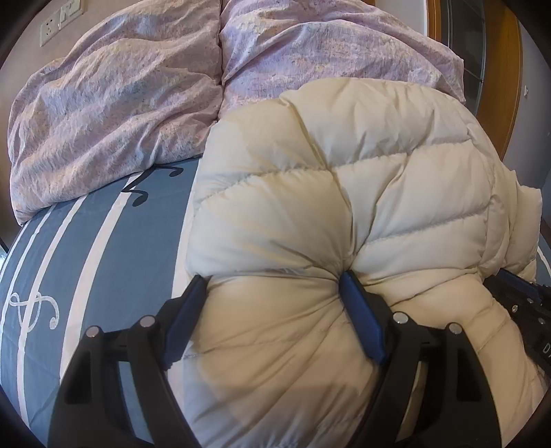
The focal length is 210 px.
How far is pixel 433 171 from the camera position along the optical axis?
3.39 inches

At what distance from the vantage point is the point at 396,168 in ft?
0.309

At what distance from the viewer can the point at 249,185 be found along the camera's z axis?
0.332 ft

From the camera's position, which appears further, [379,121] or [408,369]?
[379,121]

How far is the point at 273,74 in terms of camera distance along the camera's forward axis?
259 mm

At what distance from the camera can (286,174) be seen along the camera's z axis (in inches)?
4.01

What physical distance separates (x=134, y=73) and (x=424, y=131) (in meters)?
0.369

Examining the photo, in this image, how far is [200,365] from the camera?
75 millimetres

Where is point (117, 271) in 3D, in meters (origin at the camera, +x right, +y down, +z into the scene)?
(-0.156, 0.046, 0.165)

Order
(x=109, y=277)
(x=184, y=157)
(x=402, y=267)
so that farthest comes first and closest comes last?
(x=184, y=157) > (x=109, y=277) > (x=402, y=267)

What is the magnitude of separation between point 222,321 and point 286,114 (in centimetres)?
11.0

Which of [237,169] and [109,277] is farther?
[109,277]

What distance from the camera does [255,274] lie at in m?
0.102

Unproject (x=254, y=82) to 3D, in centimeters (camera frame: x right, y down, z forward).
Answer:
(-3.1, -21.8, 27.1)

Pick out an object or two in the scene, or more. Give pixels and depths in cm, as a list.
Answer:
- rumpled pink duvet (114, 103): 22.2 cm

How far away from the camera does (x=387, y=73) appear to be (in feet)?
0.766

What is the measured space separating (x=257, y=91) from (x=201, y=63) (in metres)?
0.112
